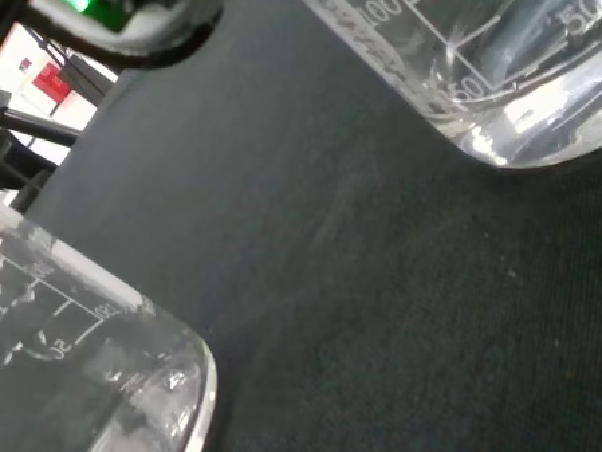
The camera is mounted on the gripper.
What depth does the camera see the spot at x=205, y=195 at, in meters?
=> Around 0.269 meters.
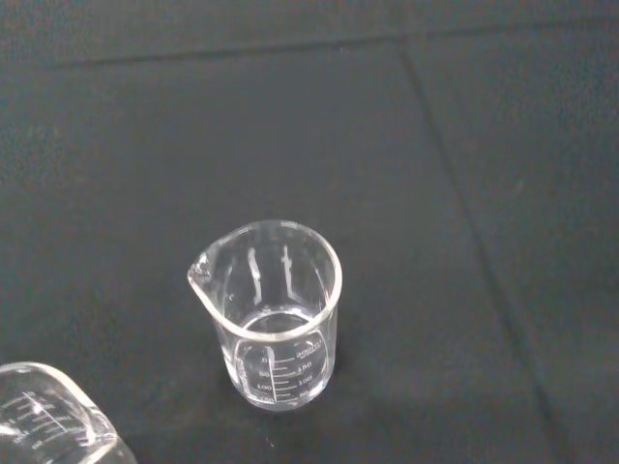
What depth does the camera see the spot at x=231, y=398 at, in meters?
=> Around 0.342 meters.
